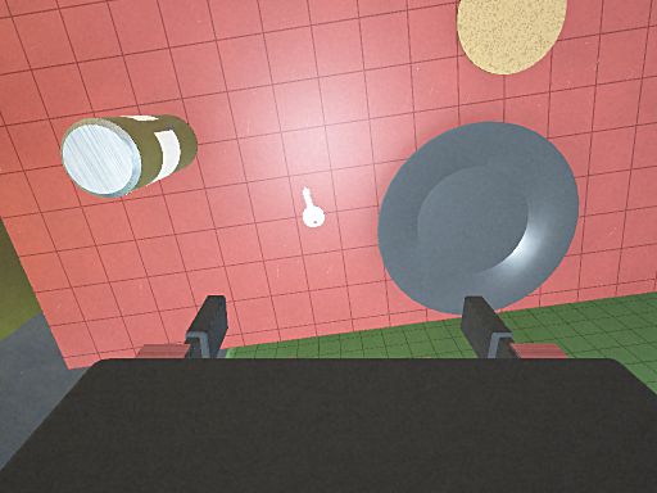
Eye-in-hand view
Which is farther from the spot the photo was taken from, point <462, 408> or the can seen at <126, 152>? The can seen at <126, 152>
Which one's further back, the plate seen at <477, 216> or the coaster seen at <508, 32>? The plate
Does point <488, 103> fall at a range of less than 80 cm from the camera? Yes
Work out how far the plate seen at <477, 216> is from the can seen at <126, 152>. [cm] ~33.0 cm
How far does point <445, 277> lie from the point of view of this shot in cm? ~42.9 cm
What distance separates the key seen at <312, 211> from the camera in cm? ~40.4 cm
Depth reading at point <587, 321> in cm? ~99.1 cm
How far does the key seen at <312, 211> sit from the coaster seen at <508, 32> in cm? ~24.4 cm
